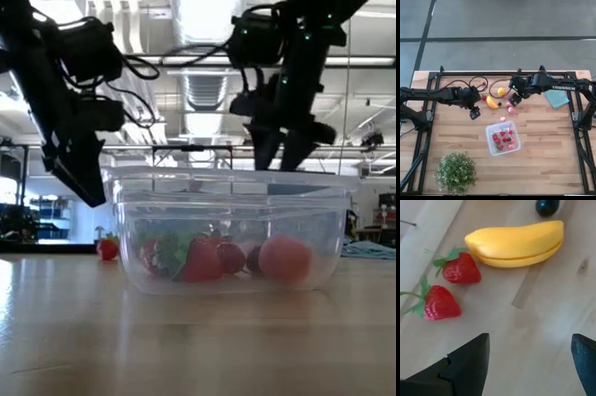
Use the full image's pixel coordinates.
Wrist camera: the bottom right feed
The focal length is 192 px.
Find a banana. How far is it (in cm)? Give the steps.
Position in the image: (515, 243)
Edges: (470, 251), (562, 241)
Apparent size = √((562 − 470)² + (251 − 241)²) = 93 px
Actual size ≈ 8.6 cm
Depth = focal length × actual size / apparent size = 192 × 8.6 / 93 = 17.8 cm
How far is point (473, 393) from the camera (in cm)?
7.8
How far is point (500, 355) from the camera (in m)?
0.182
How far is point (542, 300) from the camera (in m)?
0.189
